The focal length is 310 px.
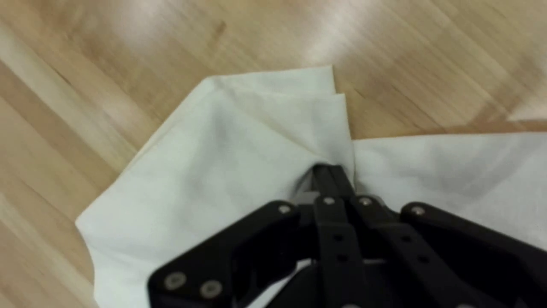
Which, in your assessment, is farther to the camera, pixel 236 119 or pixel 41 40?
pixel 41 40

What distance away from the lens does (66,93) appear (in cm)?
22.4

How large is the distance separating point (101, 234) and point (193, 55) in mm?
136

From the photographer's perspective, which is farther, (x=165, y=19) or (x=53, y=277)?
(x=53, y=277)

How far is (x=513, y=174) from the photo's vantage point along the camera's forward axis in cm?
14.8

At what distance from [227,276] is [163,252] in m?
0.138

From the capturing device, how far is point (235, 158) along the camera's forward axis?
18.6 cm

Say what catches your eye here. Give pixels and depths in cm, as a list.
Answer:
- cream cloth (171, 200): 20.0 cm

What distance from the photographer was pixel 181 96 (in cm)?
19.6

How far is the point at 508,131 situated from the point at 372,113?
6.3cm

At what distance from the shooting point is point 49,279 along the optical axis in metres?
0.281

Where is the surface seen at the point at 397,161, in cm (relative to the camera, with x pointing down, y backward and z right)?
(0.4, -16.3, 6.4)

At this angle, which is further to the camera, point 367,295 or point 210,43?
point 210,43

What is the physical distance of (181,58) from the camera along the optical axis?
19.0cm

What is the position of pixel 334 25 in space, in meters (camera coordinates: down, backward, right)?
(-0.066, -0.160, 0.031)

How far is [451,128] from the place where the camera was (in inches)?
6.12

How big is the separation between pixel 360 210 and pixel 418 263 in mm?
37

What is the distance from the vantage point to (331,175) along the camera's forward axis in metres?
0.152
